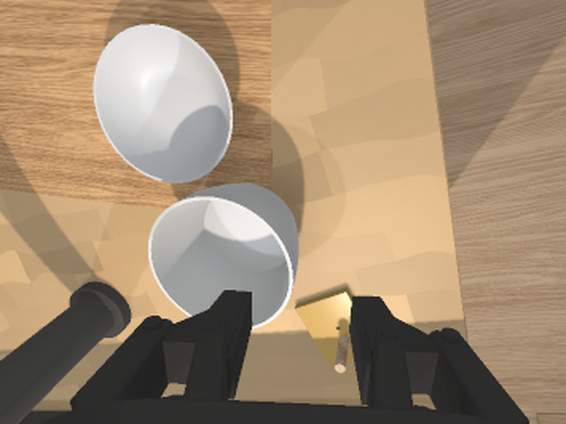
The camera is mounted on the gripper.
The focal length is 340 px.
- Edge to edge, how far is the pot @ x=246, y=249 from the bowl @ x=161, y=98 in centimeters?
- around 1.3 centimeters
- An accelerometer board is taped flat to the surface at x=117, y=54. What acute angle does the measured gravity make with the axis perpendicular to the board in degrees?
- around 62 degrees
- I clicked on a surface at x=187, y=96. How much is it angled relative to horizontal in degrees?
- around 0 degrees
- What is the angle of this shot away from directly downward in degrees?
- around 27 degrees
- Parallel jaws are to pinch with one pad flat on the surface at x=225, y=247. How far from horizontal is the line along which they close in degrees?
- around 89 degrees
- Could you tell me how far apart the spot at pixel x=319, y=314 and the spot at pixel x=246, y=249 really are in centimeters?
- around 12.3 centimeters
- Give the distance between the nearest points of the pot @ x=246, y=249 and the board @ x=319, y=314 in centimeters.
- around 5.1 centimeters
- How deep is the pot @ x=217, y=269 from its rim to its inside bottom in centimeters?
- around 8.6 centimeters
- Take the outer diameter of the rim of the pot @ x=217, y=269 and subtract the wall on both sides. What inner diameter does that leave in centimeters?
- around 14.4 centimeters
